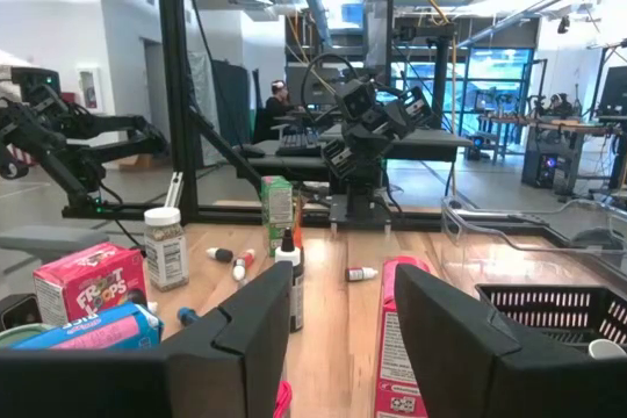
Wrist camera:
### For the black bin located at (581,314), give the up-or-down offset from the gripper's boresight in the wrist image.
down: 20.6 cm

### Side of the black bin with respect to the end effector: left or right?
right

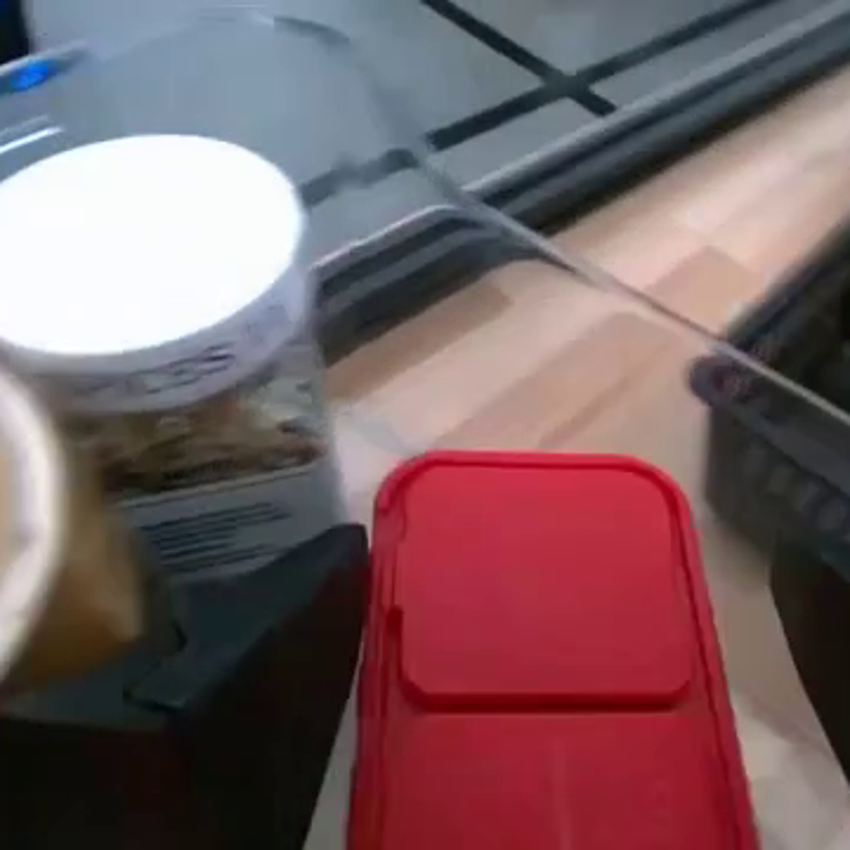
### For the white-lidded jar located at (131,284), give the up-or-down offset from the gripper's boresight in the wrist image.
up: 4.0 cm

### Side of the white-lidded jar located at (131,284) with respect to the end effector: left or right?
left

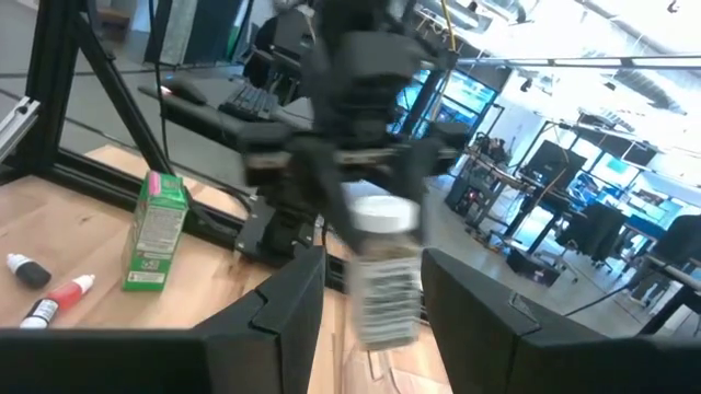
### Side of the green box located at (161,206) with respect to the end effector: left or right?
left

